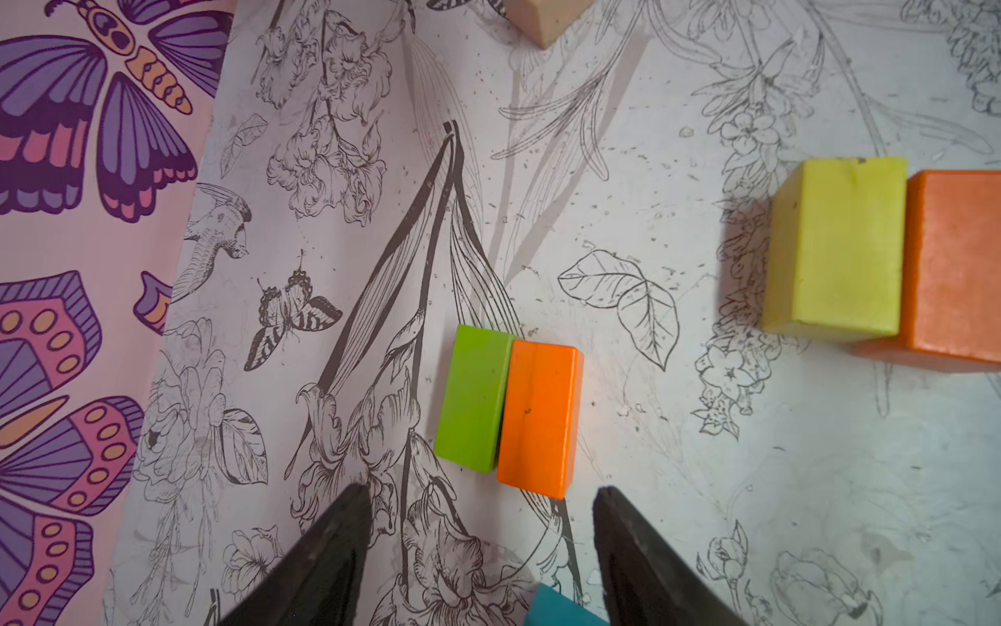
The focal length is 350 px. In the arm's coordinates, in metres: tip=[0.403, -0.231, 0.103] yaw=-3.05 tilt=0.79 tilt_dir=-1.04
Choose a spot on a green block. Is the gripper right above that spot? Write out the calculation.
Green block: pixel (481, 353)
Where the gripper would land: (541, 465)
Gap right in the picture ≈ -0.027 m
Gap up in the picture ≈ 0.046 m
Picture right, in the arm's axes = (cos(yaw), sin(yaw)) = (cos(-3.05), sin(-3.05)) = (-0.996, -0.091)
Picture up, in the arm's axes = (-sin(yaw), cos(yaw)) = (0.091, -0.996)
Move = gap right * picture right + gap up * picture up = -0.027 * (-0.996, -0.091) + 0.046 * (0.091, -0.996) = (0.031, -0.043) m
New position = tip + move = (0.403, -0.231) + (0.031, -0.043) = (0.434, -0.274) m
Length of the move = sqrt(0.031^2 + (-0.043)^2) = 0.053 m
Lined up (within 0.02 m)? 0.053 >= 0.02, so no
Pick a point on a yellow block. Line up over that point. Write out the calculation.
Yellow block: pixel (835, 249)
Where the gripper would land: (541, 465)
Gap right in the picture ≈ 0.110 m
Gap up in the picture ≈ 0.074 m
Picture right, in the arm's axes = (cos(yaw), sin(yaw)) = (cos(-3.05), sin(-3.05)) = (-0.996, -0.091)
Picture up, in the arm's axes = (-sin(yaw), cos(yaw)) = (0.091, -0.996)
Move = gap right * picture right + gap up * picture up = 0.110 * (-0.996, -0.091) + 0.074 * (0.091, -0.996) = (-0.103, -0.084) m
New position = tip + move = (0.403, -0.231) + (-0.103, -0.084) = (0.300, -0.315) m
Length of the move = sqrt((-0.103)^2 + (-0.084)^2) = 0.133 m
Lined up before the move (within 0.02 m)? 0.133 >= 0.02, so no
